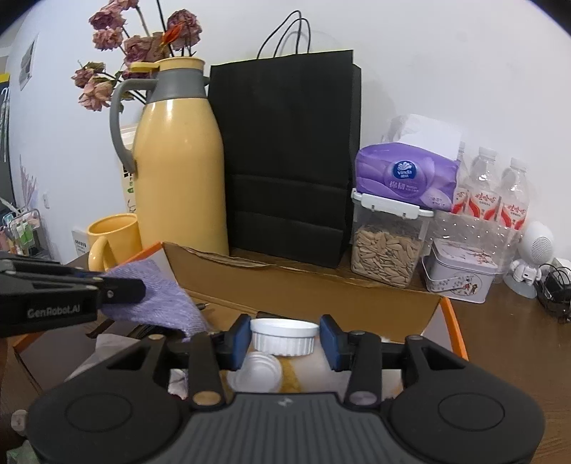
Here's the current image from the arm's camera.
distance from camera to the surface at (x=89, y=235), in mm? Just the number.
323
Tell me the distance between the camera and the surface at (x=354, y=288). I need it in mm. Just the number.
247
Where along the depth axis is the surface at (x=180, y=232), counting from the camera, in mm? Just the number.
335
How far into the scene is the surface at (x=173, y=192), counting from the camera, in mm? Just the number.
310
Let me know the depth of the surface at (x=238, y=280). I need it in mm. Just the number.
289
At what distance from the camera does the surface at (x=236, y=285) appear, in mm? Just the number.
293
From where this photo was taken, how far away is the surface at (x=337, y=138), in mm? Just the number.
329
